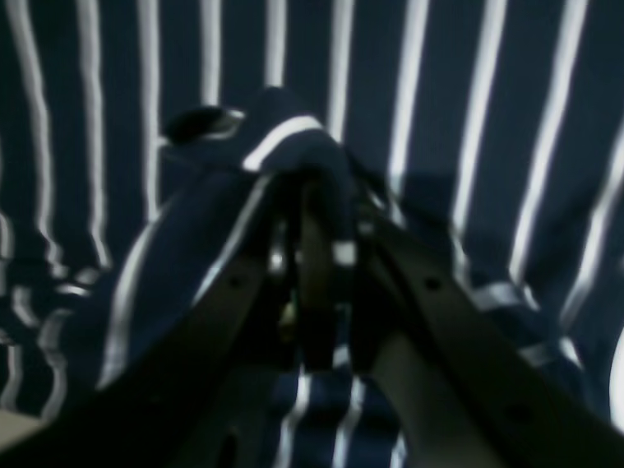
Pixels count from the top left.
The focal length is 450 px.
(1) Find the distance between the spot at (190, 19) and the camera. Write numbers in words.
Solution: seventeen centimetres
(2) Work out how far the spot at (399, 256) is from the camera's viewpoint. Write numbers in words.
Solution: nine centimetres
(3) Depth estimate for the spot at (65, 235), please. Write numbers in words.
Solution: twenty centimetres
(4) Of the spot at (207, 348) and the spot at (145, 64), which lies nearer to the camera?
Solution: the spot at (207, 348)
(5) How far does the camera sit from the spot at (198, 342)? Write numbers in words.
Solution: seven centimetres
